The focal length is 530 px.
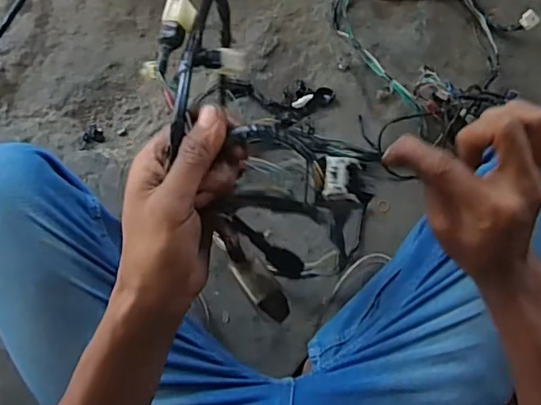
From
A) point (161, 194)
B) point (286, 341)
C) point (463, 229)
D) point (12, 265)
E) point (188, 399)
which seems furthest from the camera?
point (286, 341)

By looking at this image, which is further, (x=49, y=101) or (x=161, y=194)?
(x=49, y=101)

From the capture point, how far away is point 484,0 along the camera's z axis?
89.1cm

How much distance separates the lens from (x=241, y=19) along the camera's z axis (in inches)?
35.15

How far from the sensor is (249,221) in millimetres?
825

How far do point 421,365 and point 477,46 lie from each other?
57.9 centimetres

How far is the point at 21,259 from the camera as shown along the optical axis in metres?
0.496

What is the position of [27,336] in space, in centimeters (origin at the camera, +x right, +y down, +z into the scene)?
(-23.1, 12.6, 51.9)

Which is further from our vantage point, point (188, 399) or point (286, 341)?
point (286, 341)

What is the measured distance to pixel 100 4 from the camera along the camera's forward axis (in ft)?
2.995

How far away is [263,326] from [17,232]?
43.3 cm

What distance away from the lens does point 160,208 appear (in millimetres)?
318

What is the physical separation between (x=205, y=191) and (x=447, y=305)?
1.036 feet

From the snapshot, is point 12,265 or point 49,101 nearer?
point 12,265

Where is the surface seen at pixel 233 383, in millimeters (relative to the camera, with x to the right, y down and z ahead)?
(-39, 191, 576)

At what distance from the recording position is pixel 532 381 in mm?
413

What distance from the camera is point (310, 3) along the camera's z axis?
893 mm

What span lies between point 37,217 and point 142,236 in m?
0.212

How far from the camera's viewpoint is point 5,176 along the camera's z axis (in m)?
0.482

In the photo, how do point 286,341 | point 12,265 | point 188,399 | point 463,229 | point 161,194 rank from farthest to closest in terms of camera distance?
point 286,341 → point 188,399 → point 12,265 → point 463,229 → point 161,194

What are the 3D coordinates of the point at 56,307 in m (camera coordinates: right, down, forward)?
(-0.201, 0.098, 0.512)

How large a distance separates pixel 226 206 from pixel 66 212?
223 mm

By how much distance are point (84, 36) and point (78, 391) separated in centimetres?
69.5
